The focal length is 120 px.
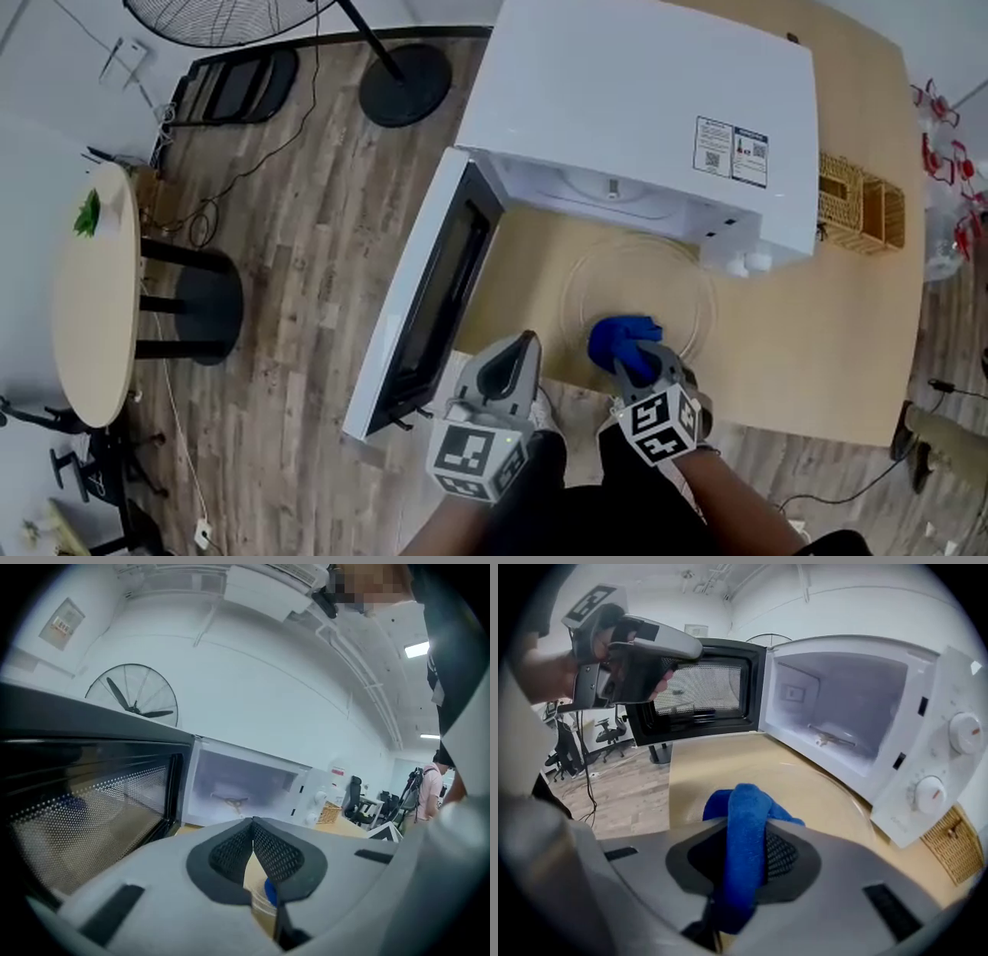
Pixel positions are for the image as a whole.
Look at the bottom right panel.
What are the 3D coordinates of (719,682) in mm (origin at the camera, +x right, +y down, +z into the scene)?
(-63, -194, 254)

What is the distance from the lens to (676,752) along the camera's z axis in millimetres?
249

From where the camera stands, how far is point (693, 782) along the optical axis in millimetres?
176

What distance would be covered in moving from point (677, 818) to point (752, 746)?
22.4 cm

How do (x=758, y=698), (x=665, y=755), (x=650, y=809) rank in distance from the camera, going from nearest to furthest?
(x=758, y=698), (x=650, y=809), (x=665, y=755)

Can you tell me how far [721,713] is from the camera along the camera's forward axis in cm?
29.6

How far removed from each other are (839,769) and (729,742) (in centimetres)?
25.2

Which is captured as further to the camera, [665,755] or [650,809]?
[665,755]

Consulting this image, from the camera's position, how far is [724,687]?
265 mm

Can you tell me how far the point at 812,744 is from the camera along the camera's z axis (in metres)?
0.229

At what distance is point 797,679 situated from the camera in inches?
12.41

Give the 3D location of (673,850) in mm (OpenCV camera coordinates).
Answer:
(-39, 49, 47)

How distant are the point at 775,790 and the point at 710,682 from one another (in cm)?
28.1

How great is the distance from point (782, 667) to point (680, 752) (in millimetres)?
345

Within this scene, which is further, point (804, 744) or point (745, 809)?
point (804, 744)

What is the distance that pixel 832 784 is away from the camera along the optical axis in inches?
7.31

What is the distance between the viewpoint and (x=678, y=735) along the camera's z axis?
0.875ft
